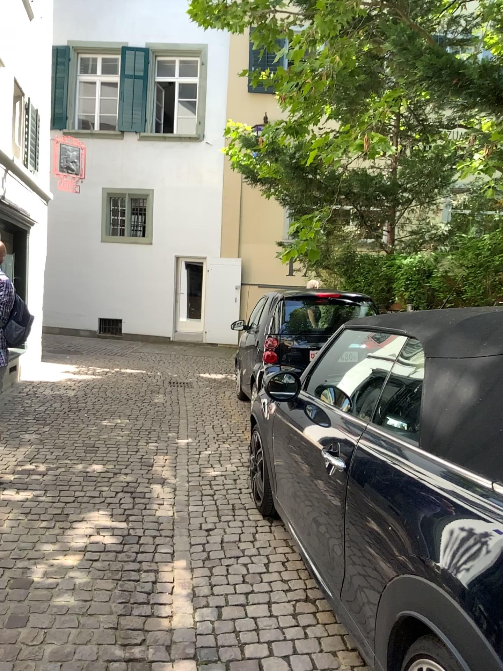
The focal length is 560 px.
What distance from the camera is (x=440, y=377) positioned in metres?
1.74

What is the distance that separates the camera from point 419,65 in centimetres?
430

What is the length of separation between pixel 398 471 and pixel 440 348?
1.41 ft

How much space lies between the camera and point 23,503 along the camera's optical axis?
366 cm

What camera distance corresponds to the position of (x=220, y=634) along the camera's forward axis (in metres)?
2.38

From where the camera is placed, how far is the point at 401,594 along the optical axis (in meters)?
1.52

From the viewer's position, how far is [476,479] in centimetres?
141

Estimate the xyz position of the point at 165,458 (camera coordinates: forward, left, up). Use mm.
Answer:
(4750, 745, -1065)

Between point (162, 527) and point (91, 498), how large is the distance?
2.19 ft

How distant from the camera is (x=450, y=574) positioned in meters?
1.33

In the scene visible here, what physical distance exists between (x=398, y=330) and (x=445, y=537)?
0.87 m

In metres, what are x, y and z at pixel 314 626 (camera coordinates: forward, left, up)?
(2.44, -0.27, -1.28)

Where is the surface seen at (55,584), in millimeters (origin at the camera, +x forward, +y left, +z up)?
(2697, 955, -1213)

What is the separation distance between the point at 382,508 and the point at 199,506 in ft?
7.65

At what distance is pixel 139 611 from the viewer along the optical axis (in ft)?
8.29

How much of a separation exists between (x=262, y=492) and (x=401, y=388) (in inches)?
88.1

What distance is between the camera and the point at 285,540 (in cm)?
330
